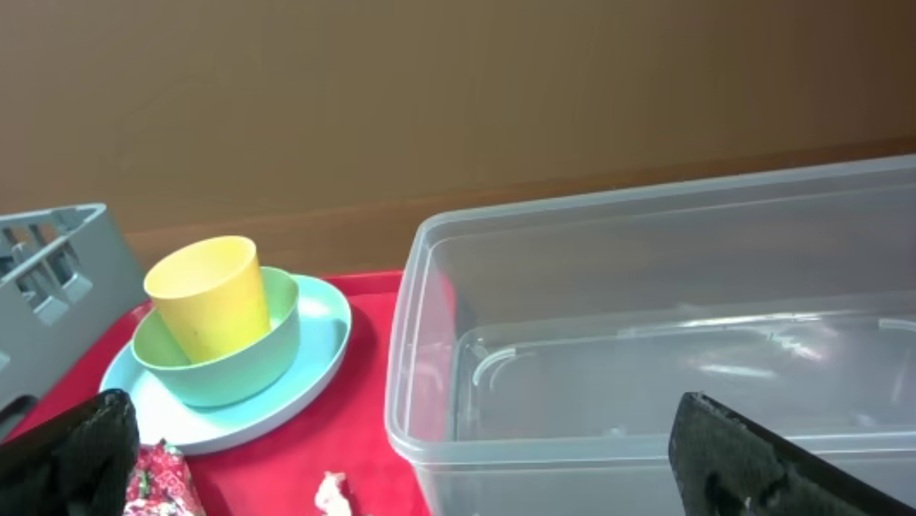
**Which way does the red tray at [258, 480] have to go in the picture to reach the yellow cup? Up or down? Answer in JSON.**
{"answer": "up"}

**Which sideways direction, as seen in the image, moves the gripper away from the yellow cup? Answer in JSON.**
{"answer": "right"}

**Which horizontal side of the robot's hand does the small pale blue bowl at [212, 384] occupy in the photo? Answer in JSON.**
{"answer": "left"}

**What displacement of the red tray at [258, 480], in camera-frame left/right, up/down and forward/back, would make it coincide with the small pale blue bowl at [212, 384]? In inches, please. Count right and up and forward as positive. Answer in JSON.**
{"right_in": -1.5, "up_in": 1.7, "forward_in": 1.4}

